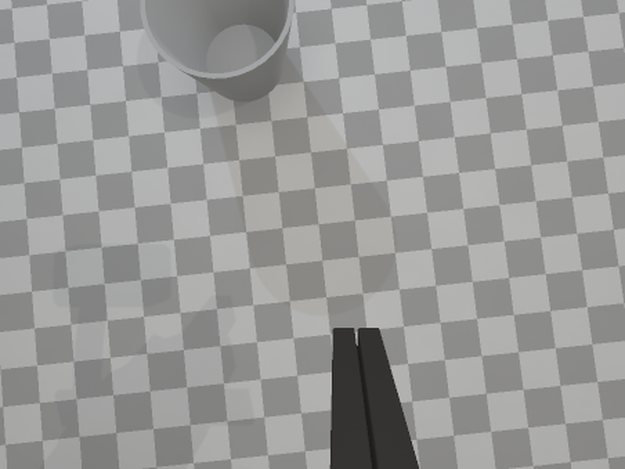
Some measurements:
the spot at (327, 448) depth value ... 12.6 inches
distance from the cup @ (220, 11) to the spot at (223, 53) ... 1.2 inches
the cup @ (220, 11) depth ... 11.8 inches
depth at the spot at (591, 118) ... 12.4 inches
the spot at (223, 53) distance from lens ... 12.5 inches
the spot at (176, 298) depth ... 12.7 inches
